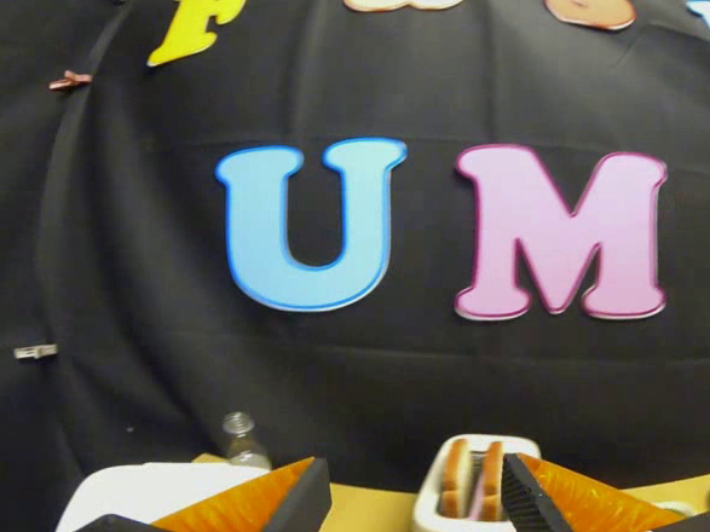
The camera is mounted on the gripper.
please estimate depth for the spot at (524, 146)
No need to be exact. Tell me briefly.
In camera coordinates, the spot at (524, 146) has a depth of 55 cm.

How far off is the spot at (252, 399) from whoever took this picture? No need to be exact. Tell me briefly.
In this image, the depth of the spot at (252, 399) is roughly 67 cm.

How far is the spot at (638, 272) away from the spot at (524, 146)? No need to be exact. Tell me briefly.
The spot at (524, 146) lies at a distance from the spot at (638, 272) of about 30 cm.

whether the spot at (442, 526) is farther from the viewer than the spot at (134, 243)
no

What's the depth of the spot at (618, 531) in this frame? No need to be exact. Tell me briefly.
Along the camera's viewing axis, the spot at (618, 531) is 6 cm out.

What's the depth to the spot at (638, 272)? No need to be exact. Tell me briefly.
The camera sees the spot at (638, 272) at a depth of 50 cm.

